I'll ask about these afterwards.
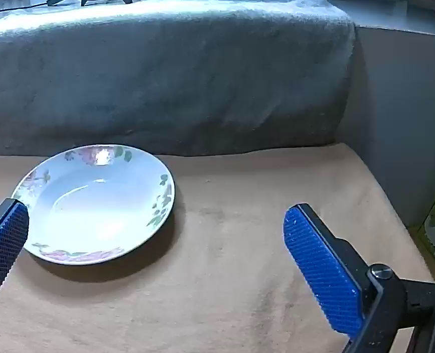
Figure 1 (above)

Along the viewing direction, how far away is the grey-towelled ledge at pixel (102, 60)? 315 millimetres
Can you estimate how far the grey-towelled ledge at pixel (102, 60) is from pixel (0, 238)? 290 millimetres
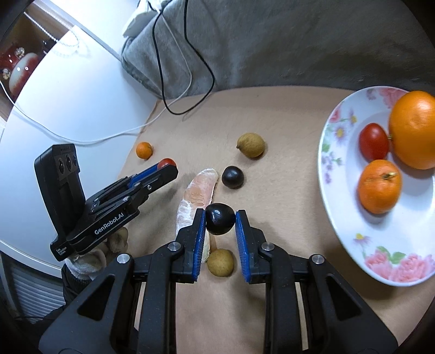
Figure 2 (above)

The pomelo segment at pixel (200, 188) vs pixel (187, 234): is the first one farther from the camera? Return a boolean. true
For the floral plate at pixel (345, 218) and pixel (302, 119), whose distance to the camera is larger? pixel (302, 119)
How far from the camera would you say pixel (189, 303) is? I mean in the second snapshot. 143 millimetres
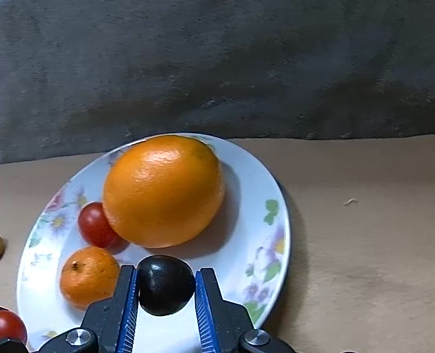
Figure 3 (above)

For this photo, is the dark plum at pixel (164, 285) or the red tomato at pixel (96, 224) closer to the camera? the dark plum
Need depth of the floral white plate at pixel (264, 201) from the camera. 179 millimetres
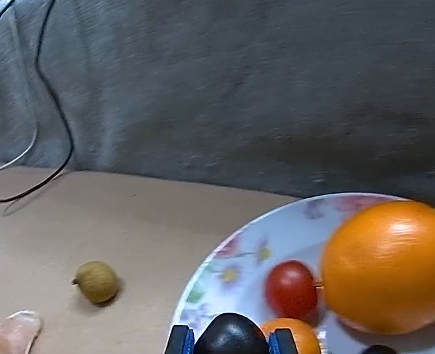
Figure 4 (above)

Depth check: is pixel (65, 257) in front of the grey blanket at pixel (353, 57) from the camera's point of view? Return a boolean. false
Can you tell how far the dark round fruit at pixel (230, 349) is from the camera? 107 millimetres
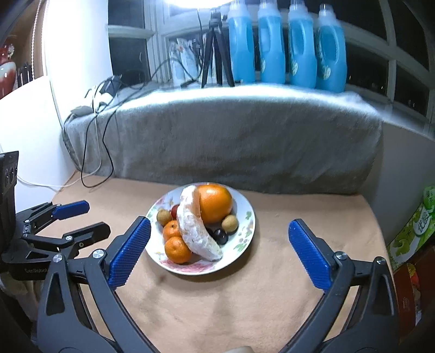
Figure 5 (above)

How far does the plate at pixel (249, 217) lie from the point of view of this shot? 247 millimetres
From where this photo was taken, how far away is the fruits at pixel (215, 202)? 241 millimetres
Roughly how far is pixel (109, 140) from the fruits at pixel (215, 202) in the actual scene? 305 millimetres
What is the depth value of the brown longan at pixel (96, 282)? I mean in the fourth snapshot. 242 millimetres
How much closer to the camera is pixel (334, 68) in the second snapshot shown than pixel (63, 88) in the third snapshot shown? 96 millimetres
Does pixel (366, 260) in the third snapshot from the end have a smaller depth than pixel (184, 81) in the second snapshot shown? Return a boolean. true
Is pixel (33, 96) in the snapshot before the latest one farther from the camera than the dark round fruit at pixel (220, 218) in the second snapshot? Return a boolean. true
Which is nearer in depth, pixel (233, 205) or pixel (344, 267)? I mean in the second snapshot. pixel (344, 267)
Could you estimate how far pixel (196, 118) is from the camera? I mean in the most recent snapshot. 266 millimetres
